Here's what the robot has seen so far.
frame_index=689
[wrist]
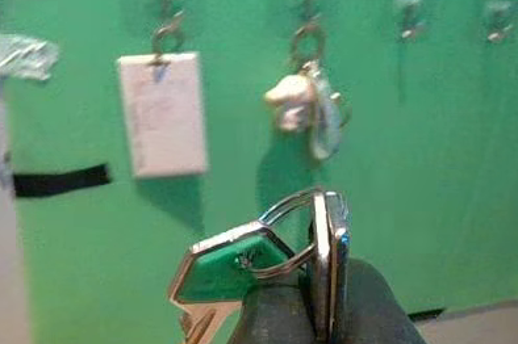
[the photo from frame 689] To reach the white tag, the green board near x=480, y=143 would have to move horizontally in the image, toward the left.
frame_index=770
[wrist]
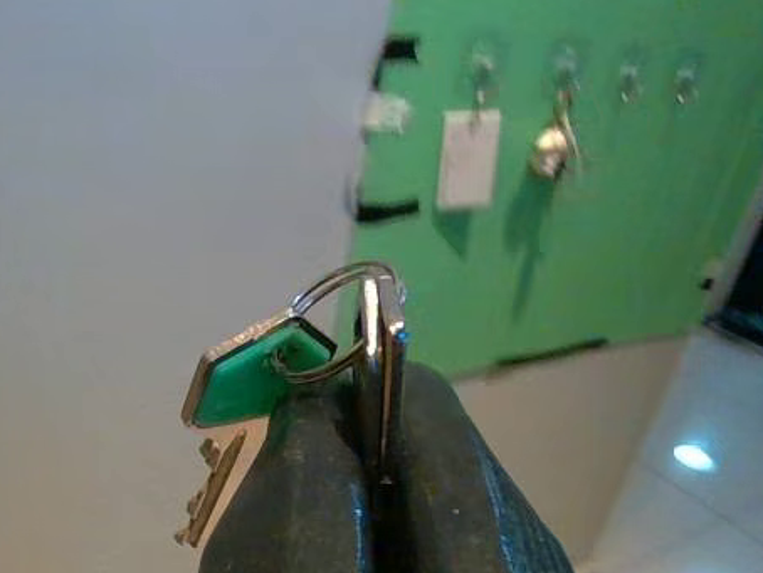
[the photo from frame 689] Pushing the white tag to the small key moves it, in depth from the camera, closer
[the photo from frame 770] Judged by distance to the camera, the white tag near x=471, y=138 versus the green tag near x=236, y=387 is farther.
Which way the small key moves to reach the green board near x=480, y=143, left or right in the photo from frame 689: right.
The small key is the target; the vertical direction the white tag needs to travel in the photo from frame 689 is down.
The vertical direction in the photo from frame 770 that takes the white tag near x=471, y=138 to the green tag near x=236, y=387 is down.
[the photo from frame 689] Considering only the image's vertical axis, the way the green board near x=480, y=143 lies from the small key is up.
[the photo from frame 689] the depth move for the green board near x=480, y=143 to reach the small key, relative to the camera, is closer
